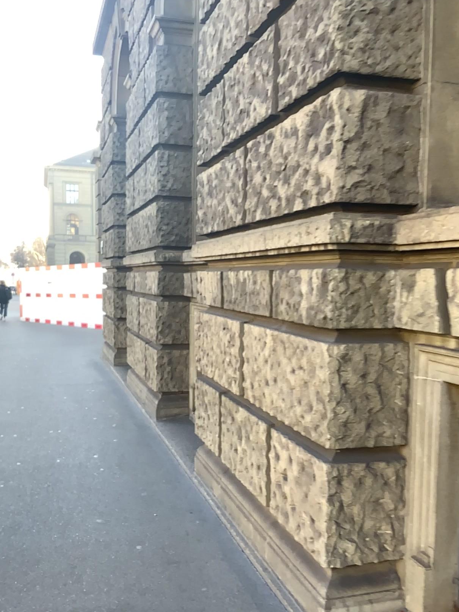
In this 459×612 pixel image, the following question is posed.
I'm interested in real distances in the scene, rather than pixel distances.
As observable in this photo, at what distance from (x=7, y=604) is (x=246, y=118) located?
9.15ft

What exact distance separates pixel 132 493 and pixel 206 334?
1238 millimetres

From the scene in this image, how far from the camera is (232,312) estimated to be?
3742mm

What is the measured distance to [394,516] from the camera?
261cm

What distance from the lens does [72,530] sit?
11.9 feet

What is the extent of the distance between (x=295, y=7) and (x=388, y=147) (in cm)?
85

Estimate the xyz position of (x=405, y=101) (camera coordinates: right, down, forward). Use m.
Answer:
(0.72, -0.83, 2.52)

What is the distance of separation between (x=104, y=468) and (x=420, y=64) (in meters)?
3.67

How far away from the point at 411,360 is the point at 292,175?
970 mm

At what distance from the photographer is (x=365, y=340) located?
2.59m

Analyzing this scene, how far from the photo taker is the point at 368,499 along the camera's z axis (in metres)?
2.60

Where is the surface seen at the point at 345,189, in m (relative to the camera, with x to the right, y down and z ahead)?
(0.48, -0.48, 2.52)

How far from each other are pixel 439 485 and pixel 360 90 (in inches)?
63.7

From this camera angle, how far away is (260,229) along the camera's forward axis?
320cm

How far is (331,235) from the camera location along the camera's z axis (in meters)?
2.67

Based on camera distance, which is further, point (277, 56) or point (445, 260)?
point (277, 56)

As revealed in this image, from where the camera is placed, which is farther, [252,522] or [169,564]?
[252,522]

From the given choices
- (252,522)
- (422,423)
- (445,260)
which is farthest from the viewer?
(252,522)

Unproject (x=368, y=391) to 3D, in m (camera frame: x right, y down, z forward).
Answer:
(0.59, 0.36, 2.57)

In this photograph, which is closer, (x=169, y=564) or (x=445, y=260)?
(x=445, y=260)

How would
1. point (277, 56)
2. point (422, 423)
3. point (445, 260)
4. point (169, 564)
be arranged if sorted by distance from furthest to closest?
1. point (169, 564)
2. point (277, 56)
3. point (422, 423)
4. point (445, 260)

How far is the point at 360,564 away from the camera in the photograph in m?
2.60

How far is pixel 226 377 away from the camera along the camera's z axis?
3.82 metres
